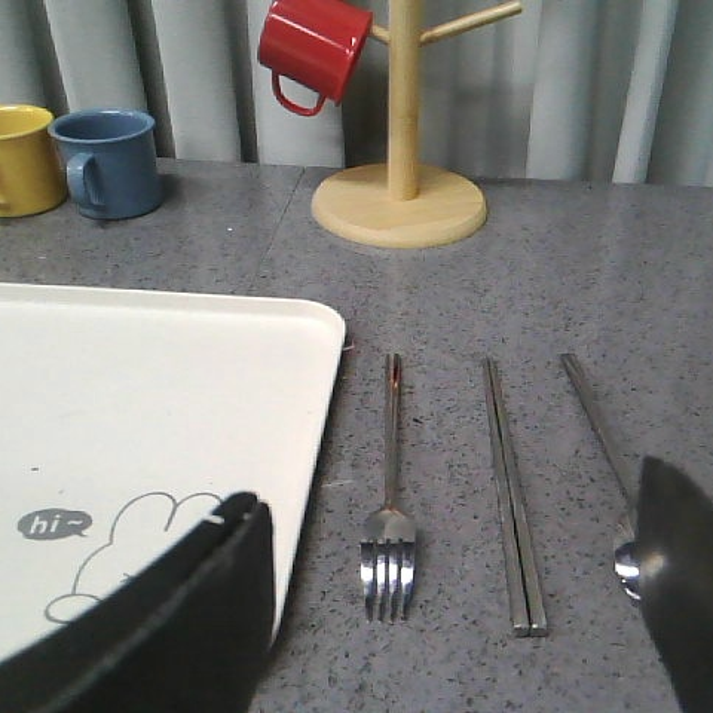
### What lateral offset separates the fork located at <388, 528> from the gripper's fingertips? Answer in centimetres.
3.1 centimetres to the left.

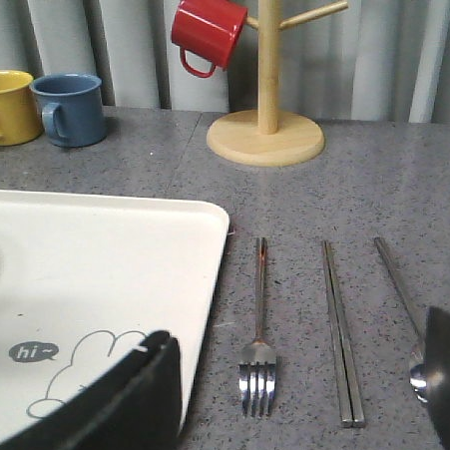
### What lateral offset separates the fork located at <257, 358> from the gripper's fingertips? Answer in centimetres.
3.1 centimetres to the left.

